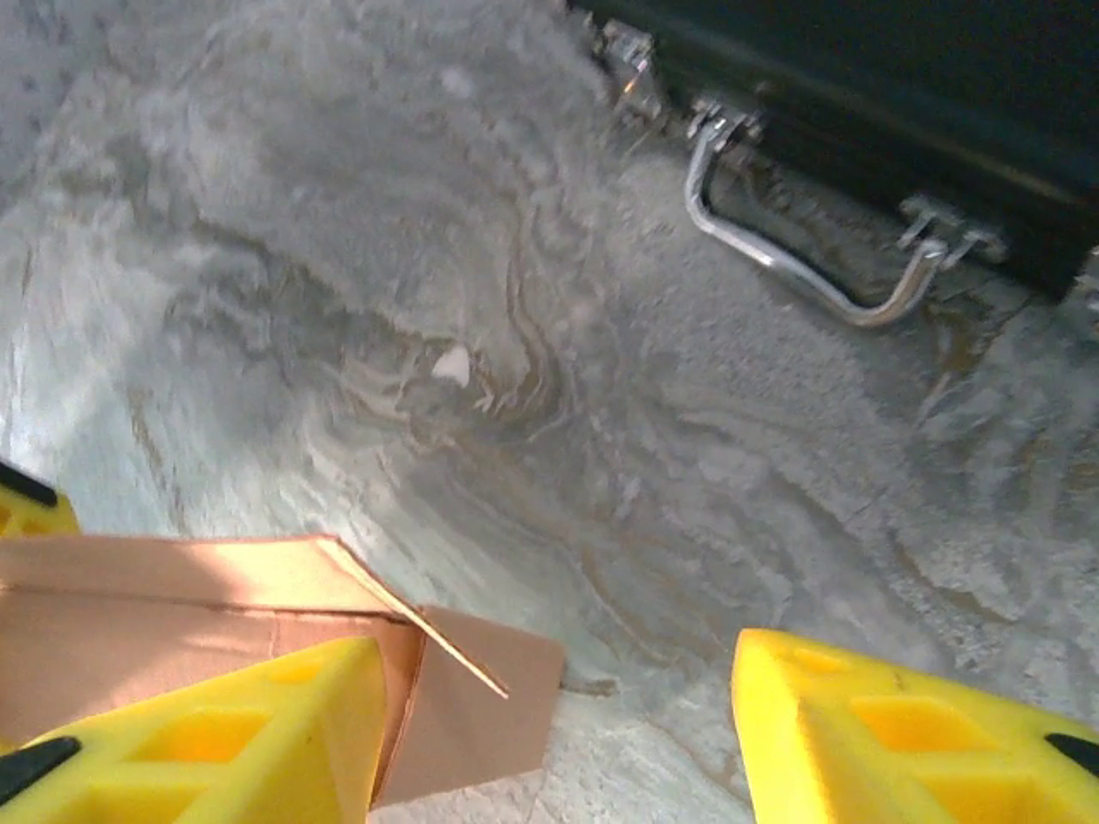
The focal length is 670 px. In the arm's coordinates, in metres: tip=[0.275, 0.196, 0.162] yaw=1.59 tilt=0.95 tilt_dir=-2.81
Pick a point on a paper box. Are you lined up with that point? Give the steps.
Paper box: pixel (155, 627)
Spot straight below the gripper: (737, 698)
Error right in the picture ~ -0.114 m
Error up in the picture ~ 0.015 m
Picture right, in the arm's axes = (cos(yaw), sin(yaw)) = (cos(1.59), sin(1.59)) = (-0.019, 1.000)
Picture up, in the arm's axes = (-sin(yaw), cos(yaw)) = (-1.000, -0.019)
Move = error right * picture right + error up * picture up = -0.114 * (-0.019, 1.000) + 0.015 * (-1.000, -0.019) = (-0.013, -0.114) m
Goal = tip + move = (0.275, 0.196) + (-0.013, -0.114) = (0.262, 0.082) m
Length of the move = sqrt((-0.013)**2 + (-0.114)**2) = 0.115 m
Lined up (within 0.02 m)? 0.115 >= 0.02, so no
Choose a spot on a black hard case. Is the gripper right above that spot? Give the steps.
Black hard case: pixel (893, 103)
Spot straight below the gripper: (737, 698)
Error right in the picture ~ 0.078 m
Error up in the picture ~ 0.159 m
Picture right, in the arm's axes = (cos(yaw), sin(yaw)) = (cos(1.59), sin(1.59)) = (-0.019, 1.000)
Picture up, in the arm's axes = (-sin(yaw), cos(yaw)) = (-1.000, -0.019)
Move = error right * picture right + error up * picture up = 0.078 * (-0.019, 1.000) + 0.159 * (-1.000, -0.019) = (-0.160, 0.075) m
Goal = tip + move = (0.275, 0.196) + (-0.160, 0.075) = (0.115, 0.271) m
Length of the move = sqrt((-0.160)**2 + 0.075**2) = 0.177 m
Lined up (within 0.02 m)? 0.177 >= 0.02, so no
